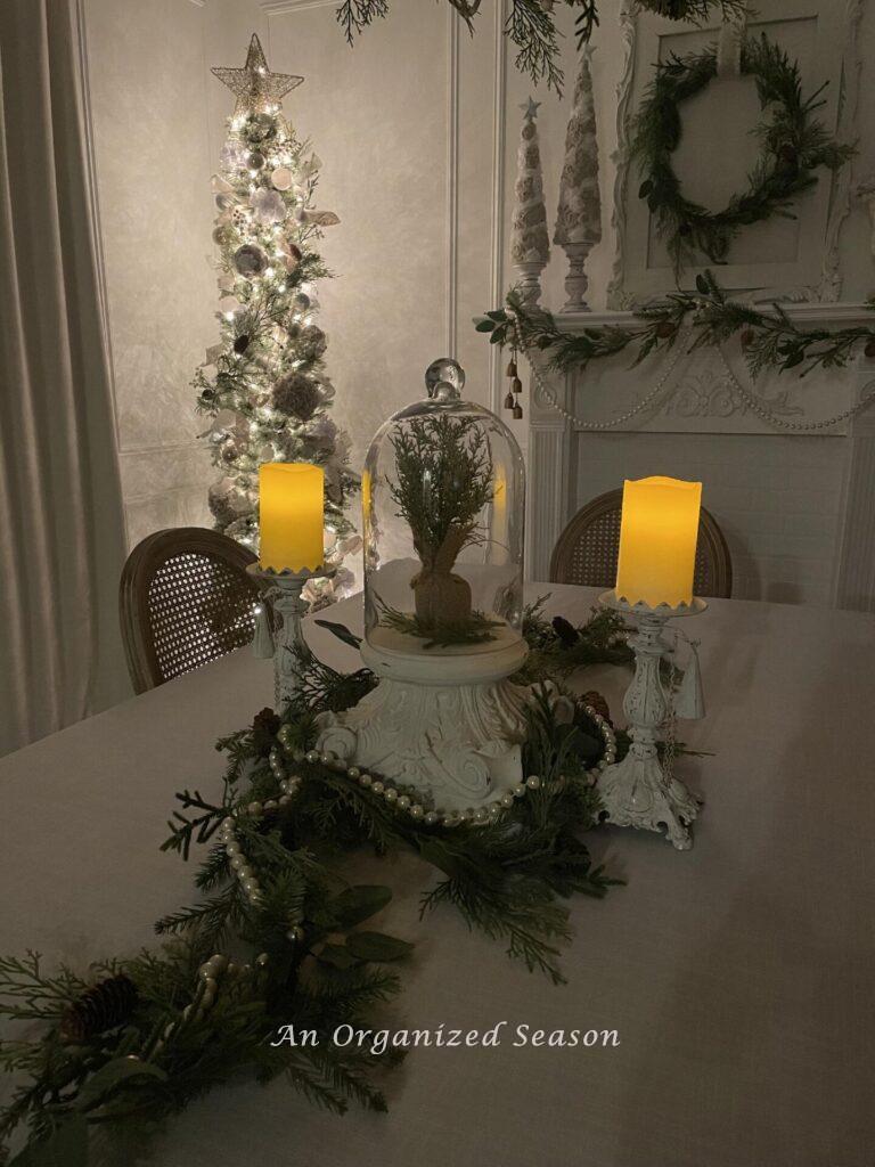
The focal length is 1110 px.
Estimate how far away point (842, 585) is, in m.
2.917
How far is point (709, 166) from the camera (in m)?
2.902
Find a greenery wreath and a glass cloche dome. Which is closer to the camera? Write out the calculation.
Greenery wreath: at (774, 161), depth ≈ 282.3 cm
Glass cloche dome: at (443, 525), depth ≈ 112.8 cm
Comparison: 112.8 < 282.3
Answer: glass cloche dome
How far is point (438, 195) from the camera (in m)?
3.454
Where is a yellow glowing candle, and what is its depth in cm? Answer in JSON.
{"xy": [659, 540], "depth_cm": 103.0}
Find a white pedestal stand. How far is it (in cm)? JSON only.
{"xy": [645, 718], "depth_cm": 106.9}
